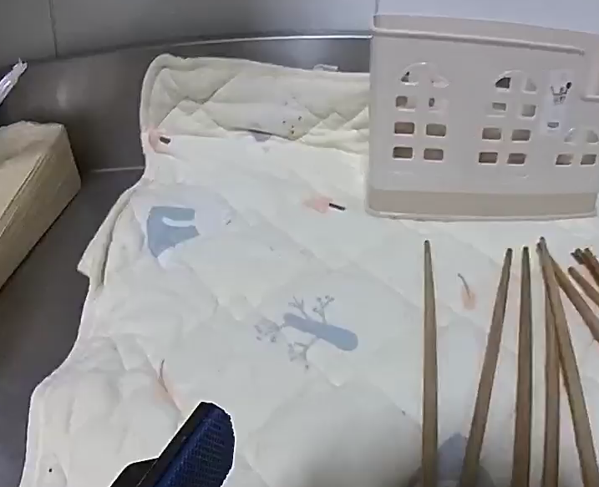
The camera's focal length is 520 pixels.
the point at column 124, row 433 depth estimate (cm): 23
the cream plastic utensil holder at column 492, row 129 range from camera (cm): 33
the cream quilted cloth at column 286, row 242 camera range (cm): 36
